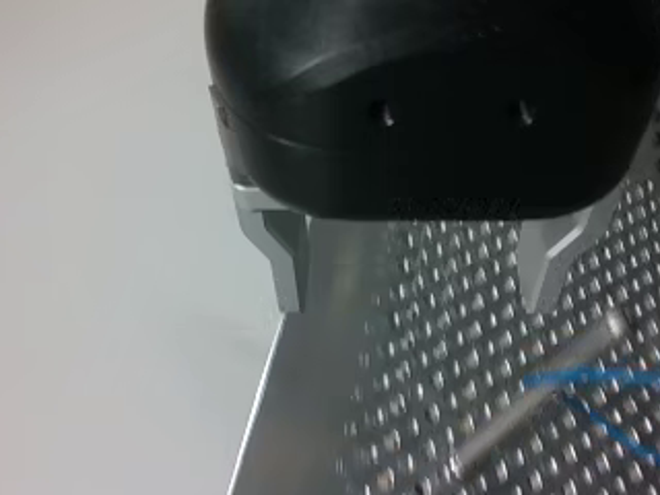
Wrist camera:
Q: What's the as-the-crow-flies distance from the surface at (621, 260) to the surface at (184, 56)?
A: 349 millimeters.
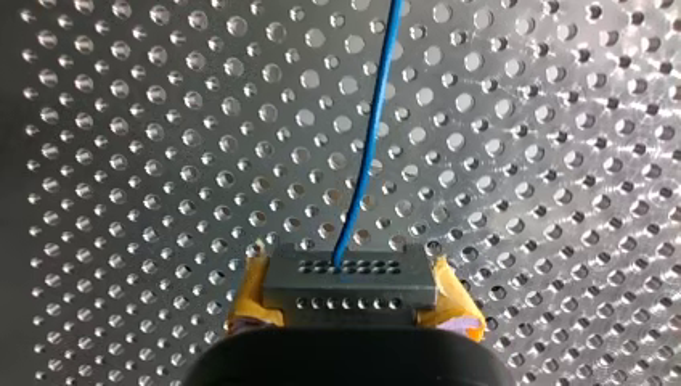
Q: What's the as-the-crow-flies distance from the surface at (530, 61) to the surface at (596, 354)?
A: 171 millimeters.
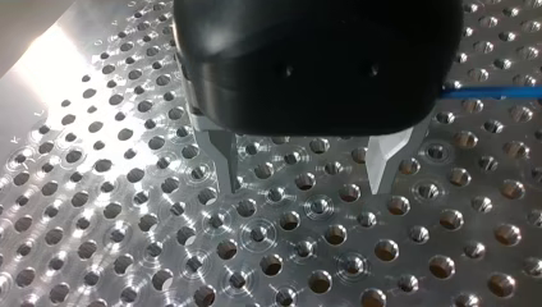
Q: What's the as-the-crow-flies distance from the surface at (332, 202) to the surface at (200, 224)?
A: 59 millimeters.
